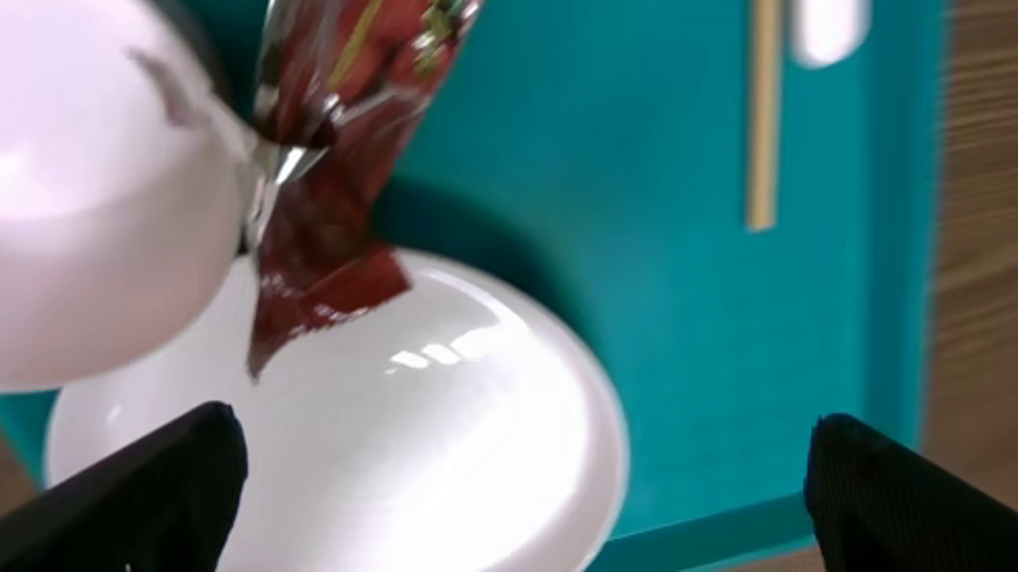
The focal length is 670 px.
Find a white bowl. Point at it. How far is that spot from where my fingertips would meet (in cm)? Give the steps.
Where the fingertips would meet: pixel (522, 440), depth ≈ 9.5 cm
White bowl: pixel (432, 416), depth ≈ 23.9 cm
Forward = object depth - fingertip depth = 23.9 - 9.5 = 14.4 cm
Right of the fingertips ≈ -3.3 cm
Down from the fingertips ≈ 4.2 cm
Distance = √(forward² + right² + down²) = √(14.4² + (-3.3)² + 4.2²) = 15.4 cm
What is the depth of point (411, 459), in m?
0.25
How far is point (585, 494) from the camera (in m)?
0.25
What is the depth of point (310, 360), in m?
0.23
